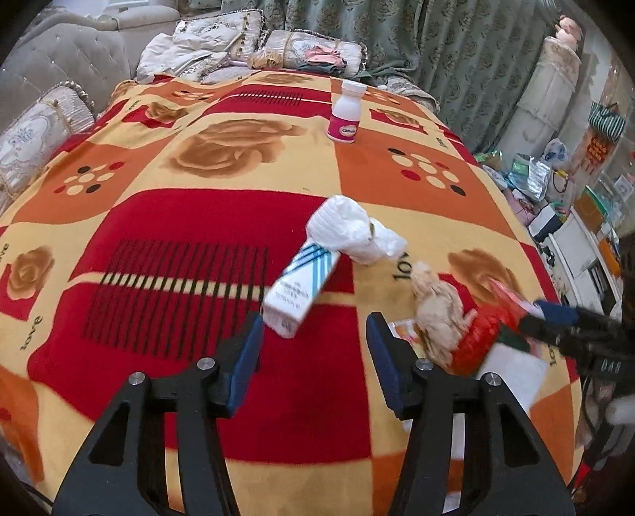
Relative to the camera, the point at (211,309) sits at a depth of 0.172 meters.
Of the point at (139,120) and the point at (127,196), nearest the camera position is the point at (127,196).
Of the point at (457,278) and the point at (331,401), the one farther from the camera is the point at (457,278).
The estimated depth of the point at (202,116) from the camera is 0.386 meters.
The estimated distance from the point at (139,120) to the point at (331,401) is 0.673 meters.
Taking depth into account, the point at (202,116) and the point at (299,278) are 0.421 meters apart.
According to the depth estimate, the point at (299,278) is 0.170 meters from the camera.
